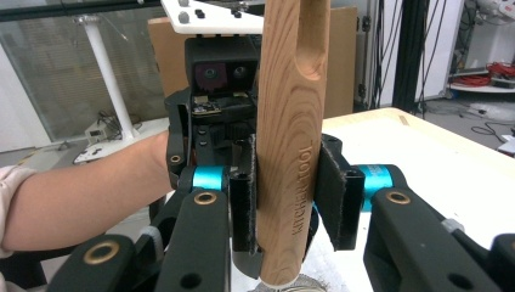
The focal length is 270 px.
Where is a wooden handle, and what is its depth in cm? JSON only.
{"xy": [295, 31], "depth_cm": 7.5}
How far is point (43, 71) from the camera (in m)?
2.03
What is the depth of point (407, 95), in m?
1.35
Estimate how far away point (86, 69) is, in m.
2.07
